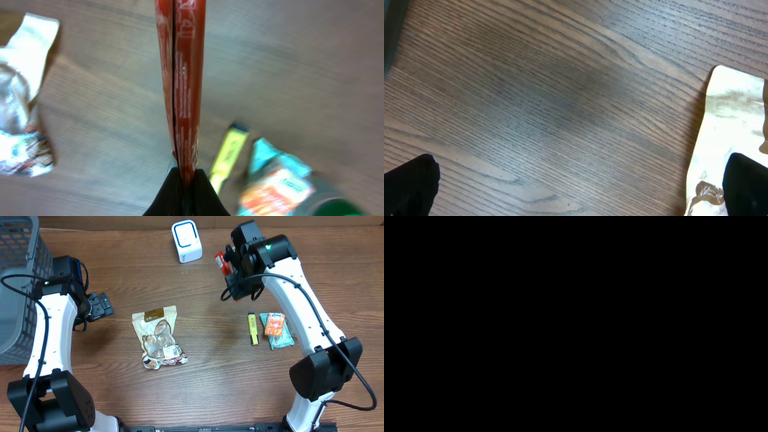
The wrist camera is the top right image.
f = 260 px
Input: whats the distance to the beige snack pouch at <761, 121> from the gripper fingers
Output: 20.7 cm
